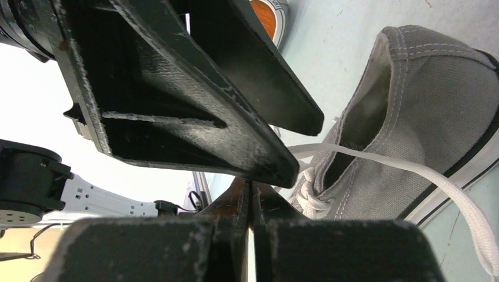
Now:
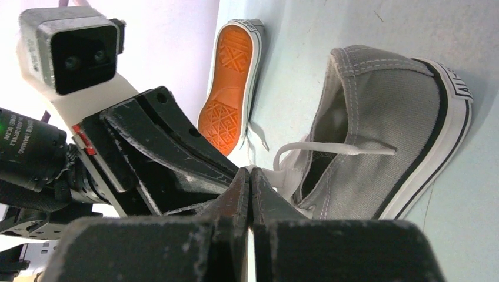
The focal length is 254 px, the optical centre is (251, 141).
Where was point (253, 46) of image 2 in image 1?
[276, 26]
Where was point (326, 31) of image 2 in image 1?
[361, 15]
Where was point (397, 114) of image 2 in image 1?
[447, 108]
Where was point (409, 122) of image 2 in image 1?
[460, 119]
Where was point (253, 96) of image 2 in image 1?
hidden
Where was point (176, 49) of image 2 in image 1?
hidden
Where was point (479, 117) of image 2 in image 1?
out of view
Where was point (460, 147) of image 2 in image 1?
out of view
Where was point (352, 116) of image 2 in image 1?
[393, 106]
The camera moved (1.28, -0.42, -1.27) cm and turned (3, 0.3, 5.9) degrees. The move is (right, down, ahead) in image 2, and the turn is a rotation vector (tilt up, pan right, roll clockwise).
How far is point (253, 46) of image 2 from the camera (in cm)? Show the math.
In image 1: (276, 26)
Lens distortion: small
Without the rotation = (276, 26) rotated by (-3, -0.3, -5.9) degrees = (263, 40)
Parallax in x = 263 − 253 = 10 px
Pixels from centre = 263 − 251 = 12 px
Depth = (focal length × move right − pixels from centre × move ahead) ÷ parallax = (254 × 1.28 − 12 × (-1.27)) ÷ 10 = (325.12 − (-15.24)) ÷ 10 = 340.36 ÷ 10 = 34.0 cm
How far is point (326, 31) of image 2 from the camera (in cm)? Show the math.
In image 1: (361, 15)
Lens distortion: small
Without the rotation = (361, 15) rotated by (-3, -0.3, -5.9) degrees = (344, 21)
Parallax in x = 344 − 326 = 18 px
Pixels from centre = 344 − 251 = 93 px
Depth = (focal length × move right − pixels from centre × move ahead) ÷ parallax = (254 × 1.28 − 93 × (-1.27)) ÷ 18 = (325.12 − (-118.11)) ÷ 18 = 443.23 ÷ 18 = 24.6 cm
